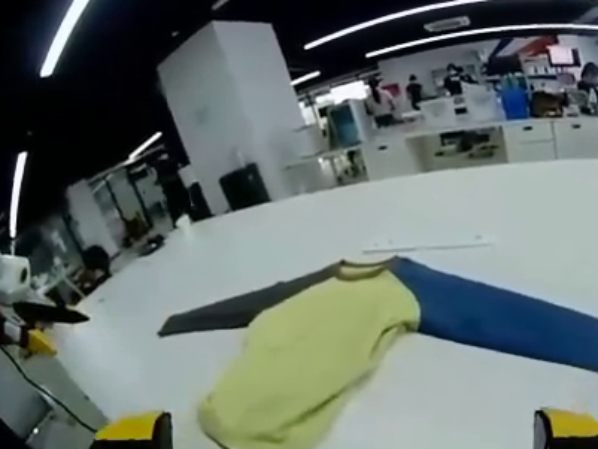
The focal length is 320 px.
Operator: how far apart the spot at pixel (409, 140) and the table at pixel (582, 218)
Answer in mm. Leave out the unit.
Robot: 2111
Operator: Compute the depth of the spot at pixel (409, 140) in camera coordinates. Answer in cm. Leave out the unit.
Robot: 244.9
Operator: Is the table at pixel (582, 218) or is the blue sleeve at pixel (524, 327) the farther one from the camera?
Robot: table
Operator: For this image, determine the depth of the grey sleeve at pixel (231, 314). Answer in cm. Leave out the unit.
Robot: 65.8
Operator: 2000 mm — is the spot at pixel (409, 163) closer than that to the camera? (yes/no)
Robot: No.
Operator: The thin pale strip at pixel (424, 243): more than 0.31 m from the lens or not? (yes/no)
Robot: Yes.
